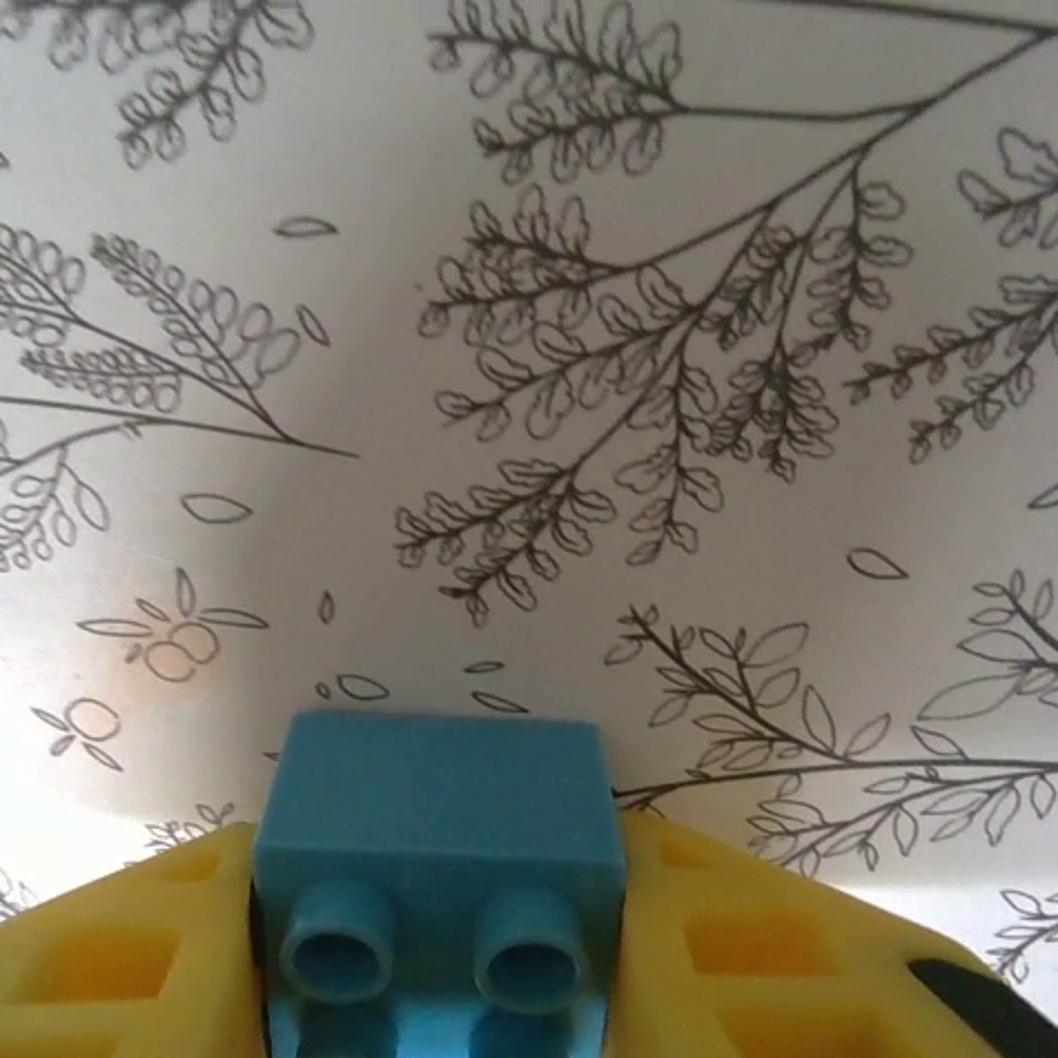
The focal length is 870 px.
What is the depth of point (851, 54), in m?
0.063
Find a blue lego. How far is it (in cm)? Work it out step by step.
Position in the image: (439, 856)
Opposite edges: (257, 889), (622, 889)
Size in pixels = 622 - 257 = 365 px
Actual size ≈ 3.2 cm
Distance from the camera = focal length · actual size / size in pixels = 870 · 3.2 / 365 = 7.6 cm
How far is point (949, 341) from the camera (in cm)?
7.0
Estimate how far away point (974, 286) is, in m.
0.068
